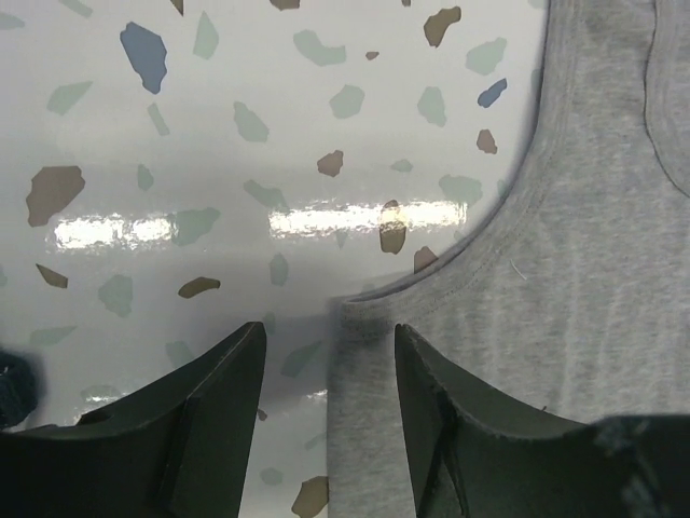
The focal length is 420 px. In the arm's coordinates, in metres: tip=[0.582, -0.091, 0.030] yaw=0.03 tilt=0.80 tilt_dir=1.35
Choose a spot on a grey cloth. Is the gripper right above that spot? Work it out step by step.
Grey cloth: at (583, 339)
Going straight down, the gripper lands at: (321, 323)
Offset right in the picture ≈ 0.126 m
Offset up in the picture ≈ -0.014 m
Picture right, in the arm's axes = (cos(yaw), sin(yaw)) = (cos(0.03), sin(0.03)) = (1.000, 0.030)
Picture up, in the arm's axes = (-sin(yaw), cos(yaw)) = (-0.030, 1.000)
Move = offset right · picture right + offset up · picture up = 0.126 · (1.000, 0.030) + (-0.014) · (-0.030, 1.000) = (0.126, -0.010) m
New position = tip + move = (0.582, -0.091) + (0.126, -0.010) = (0.708, -0.101) m
Length of the move = √(0.126² + (-0.010)²) = 0.126 m
Lined up (within 0.02 m)? 0.126 ≥ 0.02, so no
